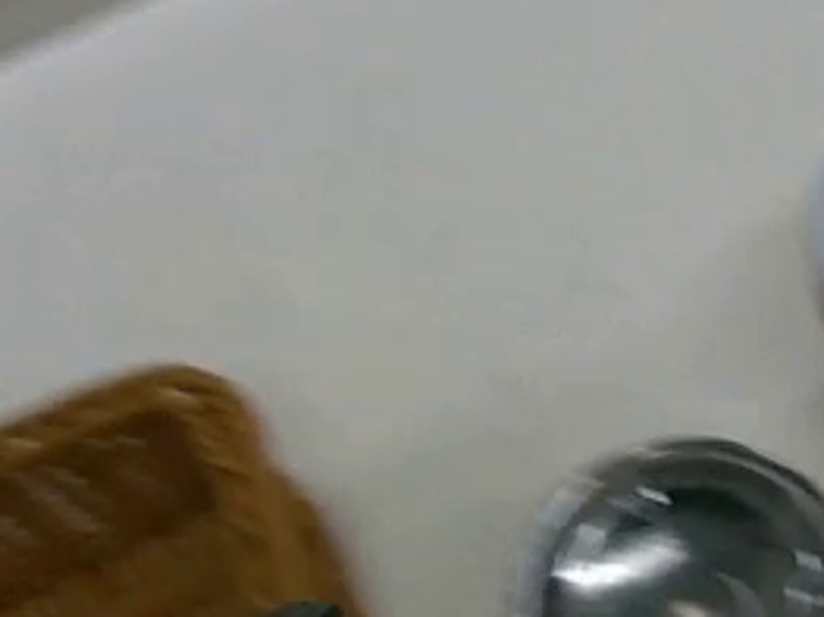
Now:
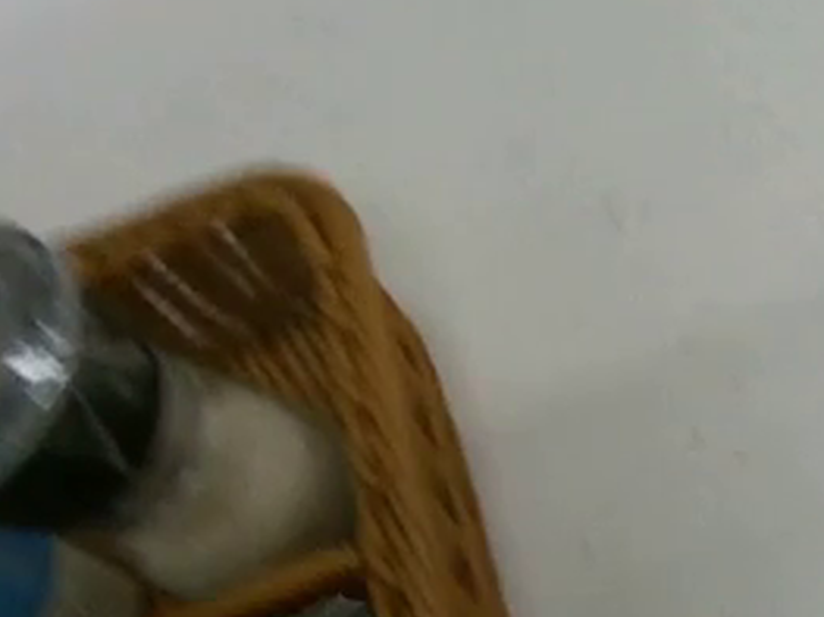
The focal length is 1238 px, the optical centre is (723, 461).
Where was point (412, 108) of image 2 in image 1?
[301, 277]
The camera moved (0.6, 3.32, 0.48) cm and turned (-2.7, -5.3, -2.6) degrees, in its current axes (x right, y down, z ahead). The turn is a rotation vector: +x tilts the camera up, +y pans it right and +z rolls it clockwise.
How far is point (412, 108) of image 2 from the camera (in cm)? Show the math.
Match in image 1: (301, 277)
Lens distortion: small
With the camera's turn undone = (301, 277) rotated by (2.7, 5.3, 2.6) degrees = (432, 206)
Disparity in y = 206 - 108 = 98 px
Pixels from centre = 206 - 461 = -255 px
Depth = (focal length * move down - pixels from centre * move ahead) / disparity = (1238 * 3.32 - (-255) * 0.48) / 98 = (4110.16 - (-122.4)) / 98 = 4232.56 / 98 = 43.2 cm
